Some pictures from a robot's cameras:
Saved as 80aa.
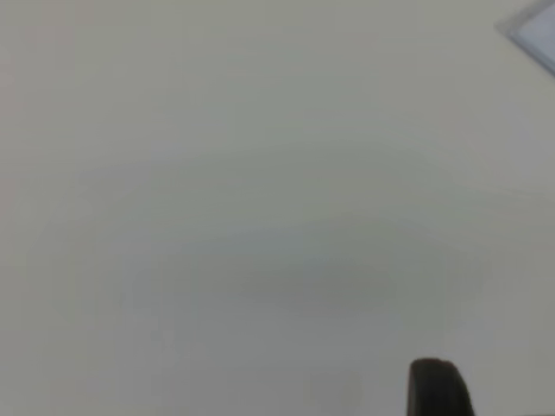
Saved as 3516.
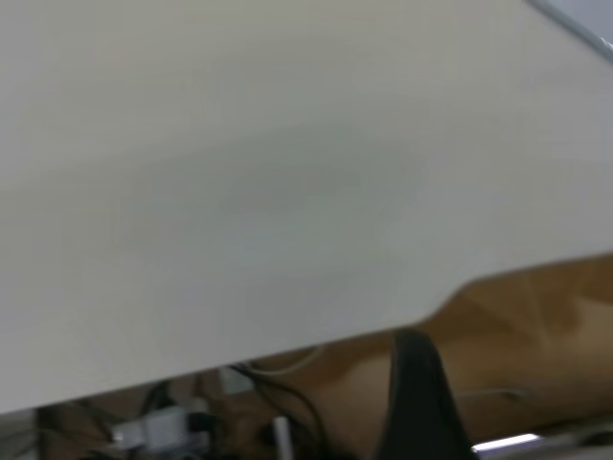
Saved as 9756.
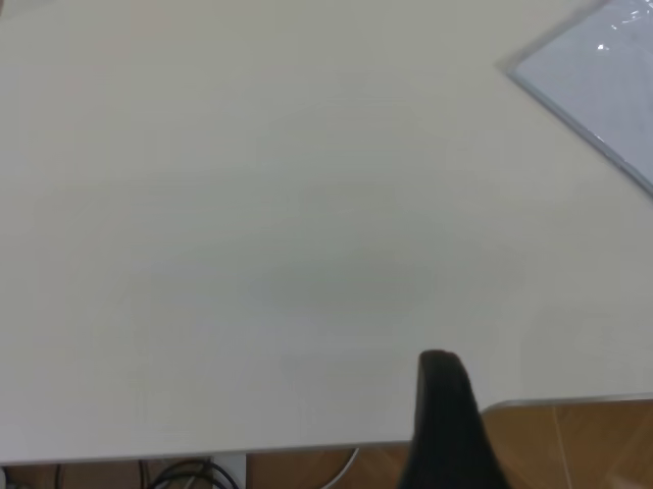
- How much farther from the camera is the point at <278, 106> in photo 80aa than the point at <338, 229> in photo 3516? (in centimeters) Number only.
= 9
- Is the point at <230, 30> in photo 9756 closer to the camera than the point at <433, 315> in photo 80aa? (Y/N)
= N.
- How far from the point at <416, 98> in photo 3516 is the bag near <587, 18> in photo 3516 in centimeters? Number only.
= 16
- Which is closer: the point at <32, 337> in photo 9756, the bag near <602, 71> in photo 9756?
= point at <32, 337> in photo 9756
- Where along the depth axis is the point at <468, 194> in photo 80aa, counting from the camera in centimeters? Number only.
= 53
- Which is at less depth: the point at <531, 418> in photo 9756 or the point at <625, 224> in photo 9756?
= point at <625, 224> in photo 9756
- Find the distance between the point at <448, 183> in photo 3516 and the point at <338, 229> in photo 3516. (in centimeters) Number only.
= 10
